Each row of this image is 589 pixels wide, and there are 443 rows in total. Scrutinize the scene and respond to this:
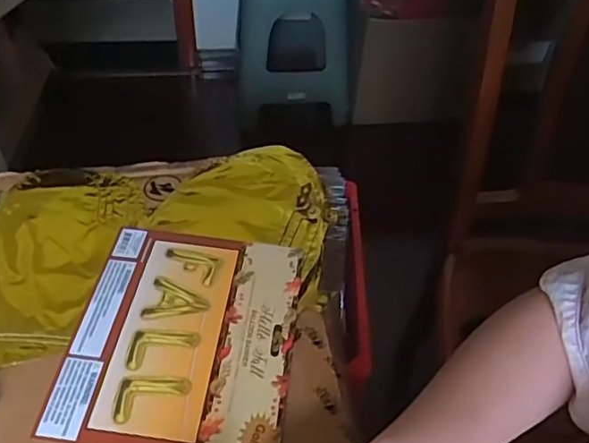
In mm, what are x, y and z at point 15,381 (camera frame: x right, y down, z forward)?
(-199, 114, 403)

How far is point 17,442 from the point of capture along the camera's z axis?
37.4 centimetres

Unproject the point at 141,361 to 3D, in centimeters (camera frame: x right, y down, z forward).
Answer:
(-11.2, 10.2, 41.7)

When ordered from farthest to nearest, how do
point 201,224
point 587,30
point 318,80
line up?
point 318,80 > point 587,30 > point 201,224

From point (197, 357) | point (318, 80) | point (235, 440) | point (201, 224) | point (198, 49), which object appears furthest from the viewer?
point (198, 49)

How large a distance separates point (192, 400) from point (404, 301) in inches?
48.92

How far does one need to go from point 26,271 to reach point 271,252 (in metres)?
0.20

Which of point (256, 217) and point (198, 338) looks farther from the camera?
point (256, 217)

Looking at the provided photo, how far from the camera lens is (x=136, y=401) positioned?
39.6cm

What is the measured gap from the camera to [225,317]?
44.7 centimetres

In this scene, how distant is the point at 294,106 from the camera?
2136mm

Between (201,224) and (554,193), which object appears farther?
(554,193)

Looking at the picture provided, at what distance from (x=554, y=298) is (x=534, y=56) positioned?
2.36 m

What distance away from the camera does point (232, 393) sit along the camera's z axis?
0.41m

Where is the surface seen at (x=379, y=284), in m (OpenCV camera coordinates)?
(0.232, 0.172, 1.595)

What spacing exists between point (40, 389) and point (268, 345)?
165 millimetres

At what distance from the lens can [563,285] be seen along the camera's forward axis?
0.40m

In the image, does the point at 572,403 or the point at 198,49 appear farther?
the point at 198,49

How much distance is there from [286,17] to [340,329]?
1672 millimetres

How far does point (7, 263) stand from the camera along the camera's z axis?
446mm

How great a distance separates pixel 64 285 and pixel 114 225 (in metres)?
0.08

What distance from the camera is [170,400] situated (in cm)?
39.8

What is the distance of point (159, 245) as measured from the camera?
495 millimetres
